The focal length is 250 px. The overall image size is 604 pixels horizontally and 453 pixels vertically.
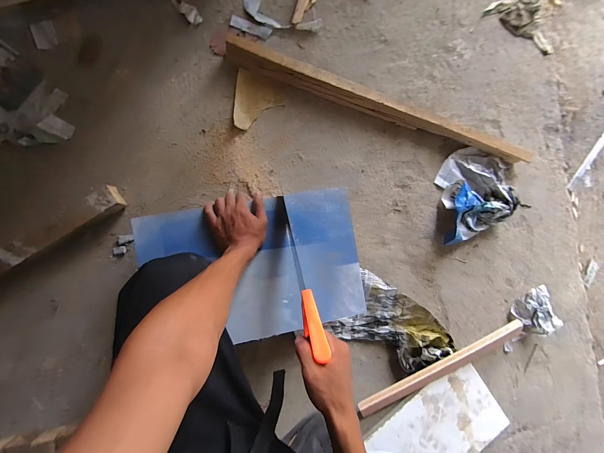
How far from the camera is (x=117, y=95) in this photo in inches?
21.39

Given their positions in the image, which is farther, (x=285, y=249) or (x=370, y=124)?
(x=370, y=124)

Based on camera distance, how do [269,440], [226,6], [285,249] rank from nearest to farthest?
[269,440], [285,249], [226,6]

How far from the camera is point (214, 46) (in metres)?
0.570

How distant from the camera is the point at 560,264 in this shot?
73.1cm

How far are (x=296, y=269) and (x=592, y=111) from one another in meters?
1.031

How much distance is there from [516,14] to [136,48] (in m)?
0.935

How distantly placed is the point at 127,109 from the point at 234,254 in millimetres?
422

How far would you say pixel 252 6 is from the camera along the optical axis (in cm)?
57.5

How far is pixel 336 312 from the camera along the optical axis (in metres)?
0.529

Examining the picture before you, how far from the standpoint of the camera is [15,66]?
51.0 cm

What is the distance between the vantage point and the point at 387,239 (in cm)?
64.6

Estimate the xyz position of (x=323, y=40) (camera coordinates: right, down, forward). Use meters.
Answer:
(0.052, -0.448, 0.609)

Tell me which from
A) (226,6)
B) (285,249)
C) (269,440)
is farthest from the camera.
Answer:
(226,6)

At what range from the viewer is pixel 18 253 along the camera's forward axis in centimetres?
48.2

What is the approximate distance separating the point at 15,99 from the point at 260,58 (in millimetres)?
502

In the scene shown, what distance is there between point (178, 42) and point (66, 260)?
20.61 inches

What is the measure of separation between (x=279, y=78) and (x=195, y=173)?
0.294 metres

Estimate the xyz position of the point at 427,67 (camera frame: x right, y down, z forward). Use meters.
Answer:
(0.323, -0.408, 0.652)

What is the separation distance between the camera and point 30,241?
48.5 centimetres

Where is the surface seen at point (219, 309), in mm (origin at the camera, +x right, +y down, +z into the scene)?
(-98, 98, 301)

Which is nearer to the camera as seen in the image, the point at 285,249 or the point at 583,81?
the point at 285,249

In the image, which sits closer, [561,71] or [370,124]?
[370,124]
